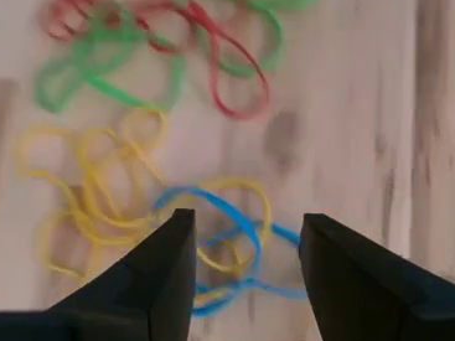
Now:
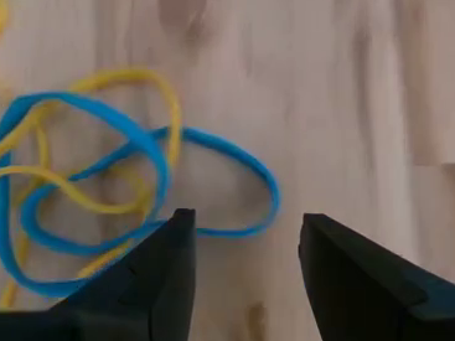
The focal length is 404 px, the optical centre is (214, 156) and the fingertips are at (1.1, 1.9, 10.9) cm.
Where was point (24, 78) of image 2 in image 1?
[174, 174]
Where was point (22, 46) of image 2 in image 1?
[175, 153]
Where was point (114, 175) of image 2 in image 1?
[226, 247]
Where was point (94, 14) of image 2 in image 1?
[223, 139]
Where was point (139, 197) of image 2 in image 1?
[239, 263]
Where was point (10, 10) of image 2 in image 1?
[170, 128]
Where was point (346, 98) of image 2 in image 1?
[376, 223]
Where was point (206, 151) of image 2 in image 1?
[286, 242]
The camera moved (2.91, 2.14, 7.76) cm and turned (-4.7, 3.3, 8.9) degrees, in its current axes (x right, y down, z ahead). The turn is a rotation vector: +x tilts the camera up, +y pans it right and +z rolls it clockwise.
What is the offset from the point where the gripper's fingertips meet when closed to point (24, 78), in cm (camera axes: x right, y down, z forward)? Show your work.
Match in image 1: (174, 174)
Lens distortion: small
Corrected for the turn = (174, 174) rotated by (4.7, -3.3, -8.9) degrees = (151, 149)
Shift in x = 151 - 24 = 127 px
Pixels from centre = 151 - 214 = -63 px
Depth = (focal length * move right - pixels from centre * move ahead) / shift = (404 * 2.91 - (-63) * 7.76) / 127 = (1175.64 - (-488.88)) / 127 = 1664.52 / 127 = 13.1 cm
Right of the camera = (x - centre x) * depth / focal length = (24 - 214) * 13.1 / 404 = -6.2 cm
Down from the camera = (y - centre y) * depth / focal length = (78 - 156) * 13.1 / 404 = -2.5 cm
From the fingertips = (right, down, depth) - fingertips = (-6.2, -2.5, 13.1) - (1.1, 1.9, 10.9) = (-7.3, -4.4, 2.2) cm
Would closing now pinch that exact spot? no
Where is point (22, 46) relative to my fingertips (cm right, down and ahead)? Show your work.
Match in image 1: (175, 153)
Lens distortion: small
Corrected for the turn = (175, 153) rotated by (4.7, -3.3, -8.9) degrees = (149, 128)
Shift in x = 149 - 22 = 127 px
Pixels from centre = 149 - 214 = -65 px
Depth = (focal length * move right - pixels from centre * move ahead) / shift = (404 * 2.91 - (-65) * 7.76) / 127 = (1175.64 - (-504.4)) / 127 = 1680.04 / 127 = 13.2 cm
Right of the camera = (x - centre x) * depth / focal length = (22 - 214) * 13.2 / 404 = -6.3 cm
Down from the camera = (y - centre y) * depth / focal length = (46 - 156) * 13.2 / 404 = -3.6 cm
From the fingertips = (right, down, depth) - fingertips = (-6.3, -3.6, 13.2) - (1.1, 1.9, 10.9) = (-7.4, -5.5, 2.3) cm
Would closing now pinch that exact spot? no
